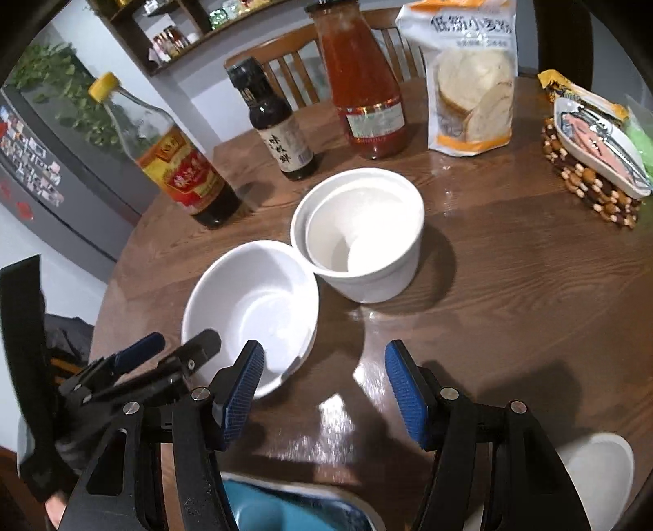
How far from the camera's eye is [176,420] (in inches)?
2.34

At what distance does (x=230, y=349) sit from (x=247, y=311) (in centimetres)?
3.7

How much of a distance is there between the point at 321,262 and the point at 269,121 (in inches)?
6.40

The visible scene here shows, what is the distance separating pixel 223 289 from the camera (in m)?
0.201

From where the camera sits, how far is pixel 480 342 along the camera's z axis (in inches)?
5.71

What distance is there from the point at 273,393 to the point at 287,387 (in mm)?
13

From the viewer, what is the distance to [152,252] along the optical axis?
34.8 centimetres

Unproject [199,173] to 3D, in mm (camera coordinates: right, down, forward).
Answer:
(-139, -117, 237)

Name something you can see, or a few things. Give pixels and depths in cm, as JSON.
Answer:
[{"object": "wide white bowl", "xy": [251, 302], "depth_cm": 21.2}, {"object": "deep white bowl", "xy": [363, 241], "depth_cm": 19.9}]

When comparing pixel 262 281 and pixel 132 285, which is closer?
pixel 262 281

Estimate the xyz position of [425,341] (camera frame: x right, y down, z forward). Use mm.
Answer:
(69, 43, 160)

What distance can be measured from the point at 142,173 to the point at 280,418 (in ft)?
4.338

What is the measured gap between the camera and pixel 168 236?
347mm

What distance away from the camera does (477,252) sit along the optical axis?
0.567 ft

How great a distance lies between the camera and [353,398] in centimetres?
15.9

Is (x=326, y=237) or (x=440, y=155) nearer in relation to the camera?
(x=326, y=237)

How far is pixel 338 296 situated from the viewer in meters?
0.199

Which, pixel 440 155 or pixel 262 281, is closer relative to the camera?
pixel 262 281
